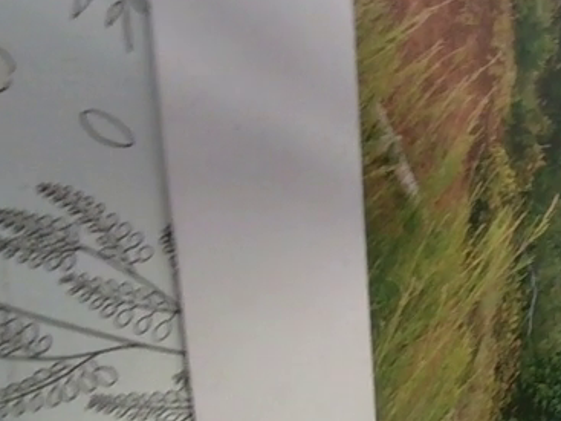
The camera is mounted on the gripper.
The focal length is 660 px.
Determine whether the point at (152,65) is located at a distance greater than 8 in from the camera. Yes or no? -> no
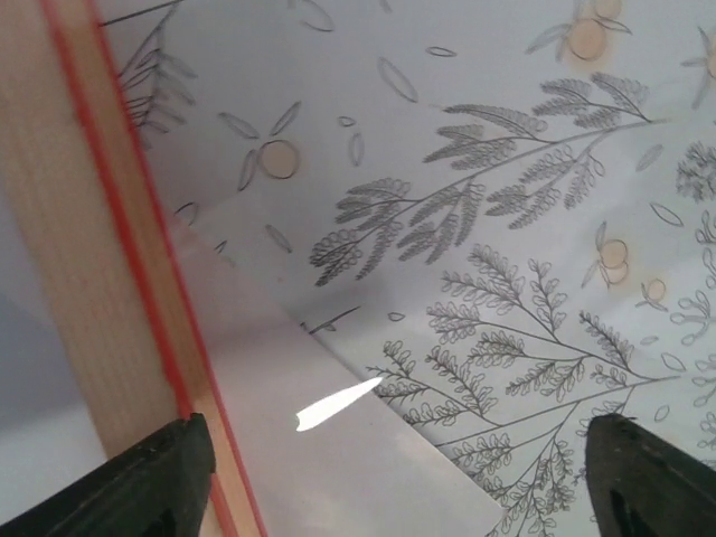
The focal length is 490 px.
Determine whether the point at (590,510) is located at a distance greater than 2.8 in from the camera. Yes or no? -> yes
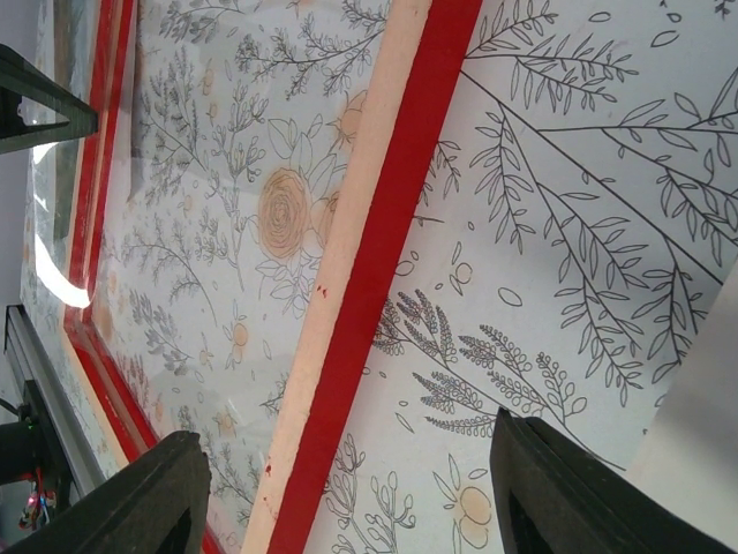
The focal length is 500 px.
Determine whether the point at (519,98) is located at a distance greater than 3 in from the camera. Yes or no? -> yes
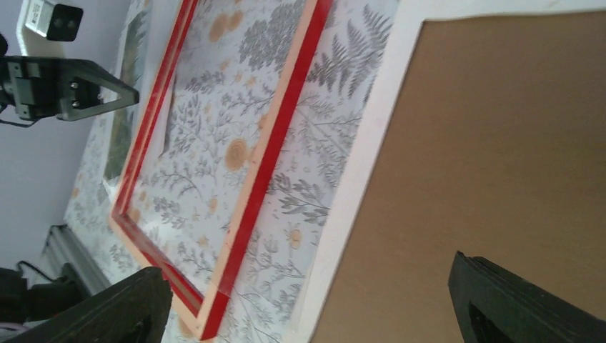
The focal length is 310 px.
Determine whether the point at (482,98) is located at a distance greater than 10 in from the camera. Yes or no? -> no
